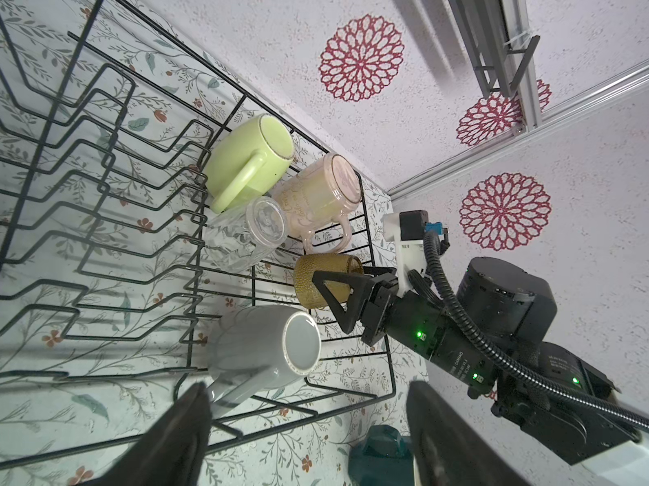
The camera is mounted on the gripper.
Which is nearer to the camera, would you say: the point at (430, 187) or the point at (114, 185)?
point at (114, 185)
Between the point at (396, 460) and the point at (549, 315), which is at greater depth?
point at (396, 460)
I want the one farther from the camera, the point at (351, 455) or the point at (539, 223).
point at (539, 223)
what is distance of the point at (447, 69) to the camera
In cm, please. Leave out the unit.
58.3
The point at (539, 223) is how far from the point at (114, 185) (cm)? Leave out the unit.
87.1
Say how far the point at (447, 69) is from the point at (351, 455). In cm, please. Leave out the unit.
70.1
